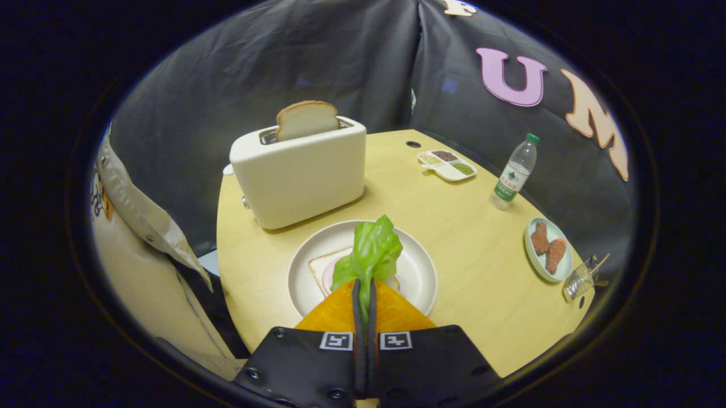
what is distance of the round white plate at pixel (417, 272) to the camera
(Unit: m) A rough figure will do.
It's about 0.25 metres away.

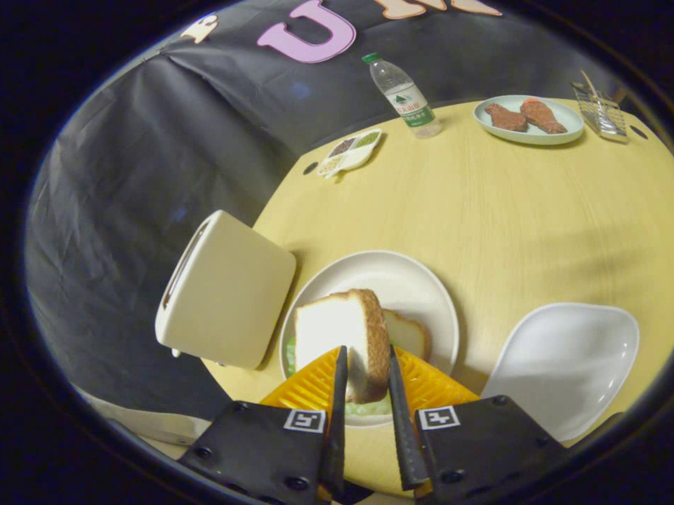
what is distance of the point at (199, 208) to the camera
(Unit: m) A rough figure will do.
It's about 0.74 metres away.

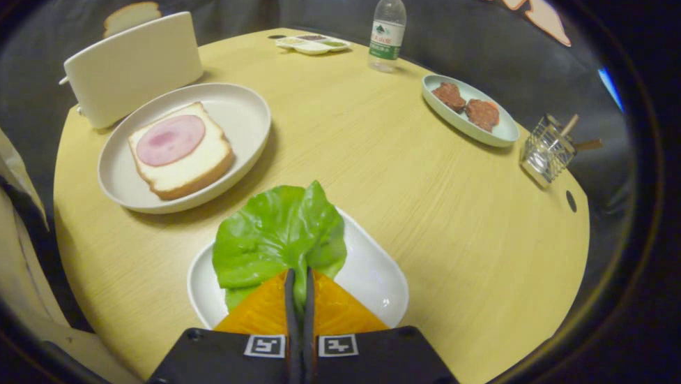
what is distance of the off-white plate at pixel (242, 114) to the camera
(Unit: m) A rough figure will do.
It's about 0.24 metres away.

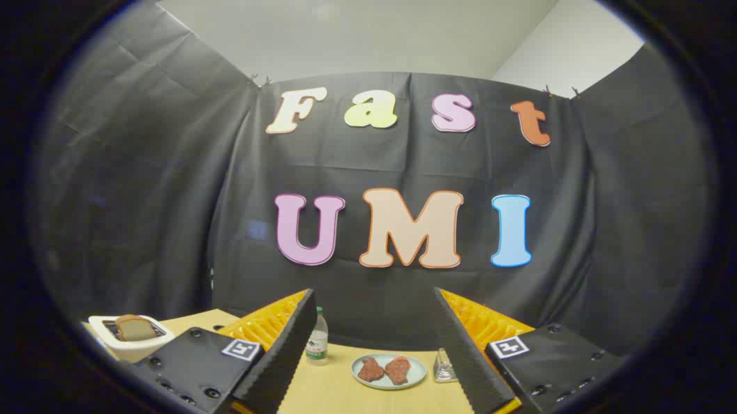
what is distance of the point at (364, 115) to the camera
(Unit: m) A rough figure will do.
It's about 0.93 metres away.

